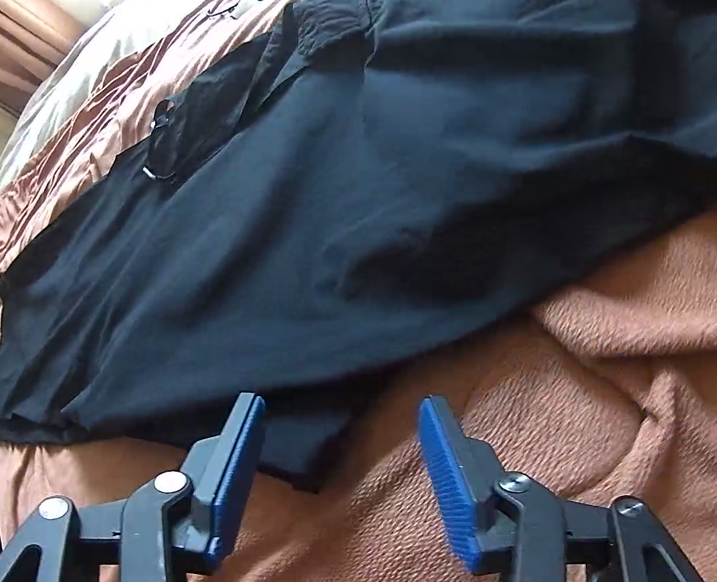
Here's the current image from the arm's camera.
<question>Give me the difference in range between pixel (598, 456) and pixel (213, 550), the first being farther. Report lengths in centimeters.</question>
<answer>4.8</answer>
<question>Depth of pixel (683, 195) from the viewer? Report lengths in centimeters.</question>
<answer>12.2</answer>
<question>How far into the scene is pixel (461, 478), counting from the camera? Report lengths in centimeters.</question>
<answer>8.0</answer>
<question>Tell me by how much pixel (584, 269) is farther from the camera than pixel (647, 341). Report lengths in centimeters.</question>
<answer>2.2</answer>
<question>How much distance separates the camera from pixel (357, 369)? Report lengths in centimeters.</question>
<answer>15.1</answer>
<question>Judging from the image, how far is pixel (584, 269) from pixel (213, 550)? Report lengths in centimeters.</question>
<answer>13.8</answer>
<question>How far off is pixel (598, 456) from pixel (461, 478)? Report lengths in centimeters.</question>
<answer>6.3</answer>
